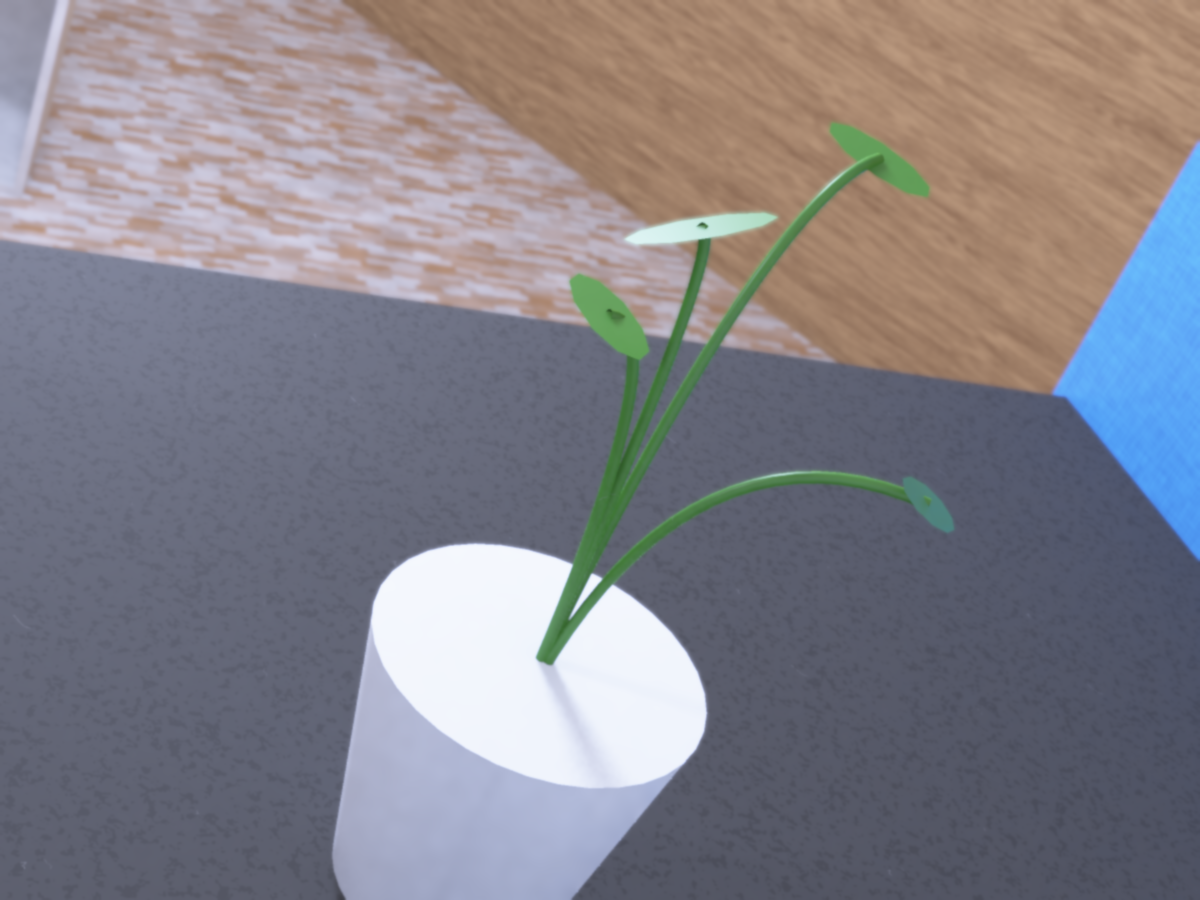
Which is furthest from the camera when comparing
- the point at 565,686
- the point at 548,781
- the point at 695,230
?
the point at 565,686

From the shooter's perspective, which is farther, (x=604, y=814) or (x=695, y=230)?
(x=604, y=814)

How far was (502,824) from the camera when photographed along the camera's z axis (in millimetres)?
641

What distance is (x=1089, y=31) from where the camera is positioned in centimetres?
278.3

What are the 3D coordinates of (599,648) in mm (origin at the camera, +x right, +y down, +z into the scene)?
(0, 69, 691)

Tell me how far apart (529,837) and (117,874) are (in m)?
0.14

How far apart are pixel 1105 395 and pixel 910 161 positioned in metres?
1.81

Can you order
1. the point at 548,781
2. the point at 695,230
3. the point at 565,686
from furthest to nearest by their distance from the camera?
the point at 565,686 → the point at 548,781 → the point at 695,230

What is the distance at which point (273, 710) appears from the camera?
76.8 cm

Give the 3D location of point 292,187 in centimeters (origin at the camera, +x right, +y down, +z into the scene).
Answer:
(-45.8, -39.1, 297.1)

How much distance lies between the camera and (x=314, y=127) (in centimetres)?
316.2

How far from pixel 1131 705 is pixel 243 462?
0.45m

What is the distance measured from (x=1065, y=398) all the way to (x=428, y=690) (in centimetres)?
72.6

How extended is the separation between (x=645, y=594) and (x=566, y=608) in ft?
0.86

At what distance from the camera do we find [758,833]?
81.3 cm

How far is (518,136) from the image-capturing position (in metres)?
3.42

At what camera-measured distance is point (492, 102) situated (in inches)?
136.14

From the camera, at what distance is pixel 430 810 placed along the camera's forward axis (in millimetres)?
648

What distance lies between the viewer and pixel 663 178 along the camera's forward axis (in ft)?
10.75

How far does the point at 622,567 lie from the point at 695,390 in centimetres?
45.8

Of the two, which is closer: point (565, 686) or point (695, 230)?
point (695, 230)

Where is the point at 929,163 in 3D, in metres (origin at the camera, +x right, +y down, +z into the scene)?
(0.492, -0.428, 2.979)
